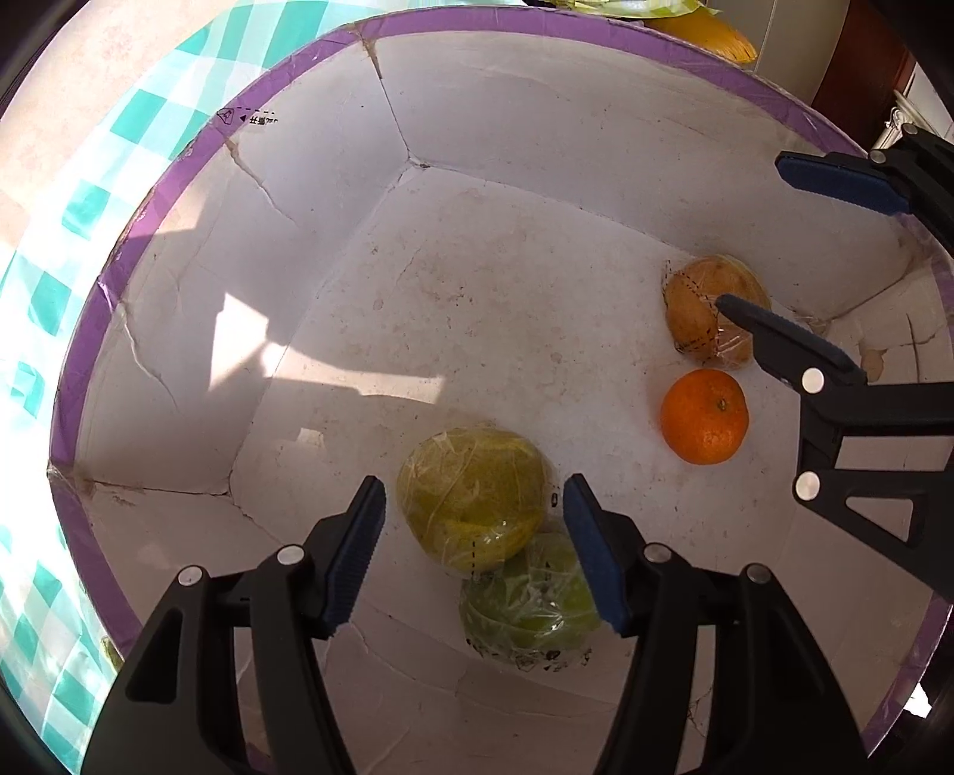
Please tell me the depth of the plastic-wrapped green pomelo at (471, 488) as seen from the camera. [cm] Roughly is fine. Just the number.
12
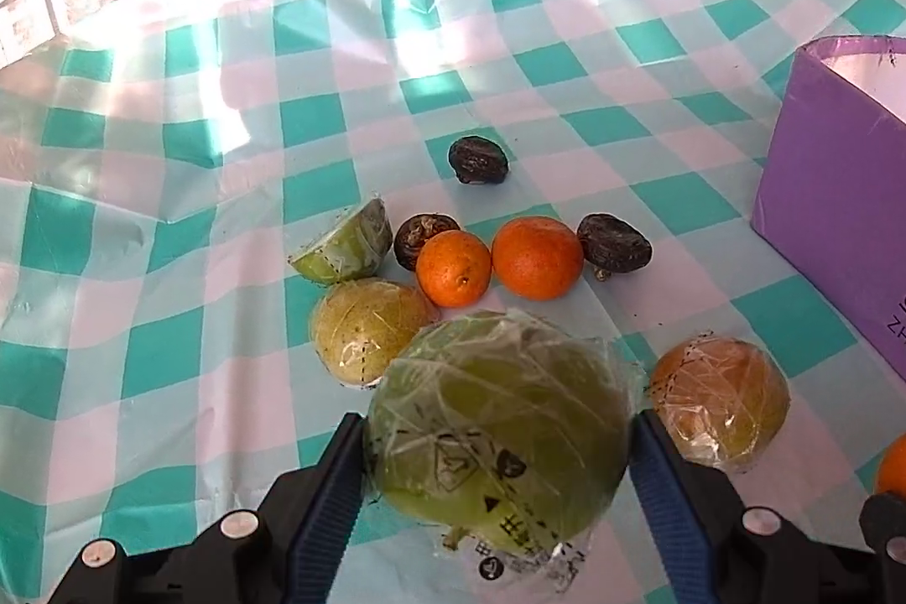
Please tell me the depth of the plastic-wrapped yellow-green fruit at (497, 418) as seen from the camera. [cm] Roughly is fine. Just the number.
9
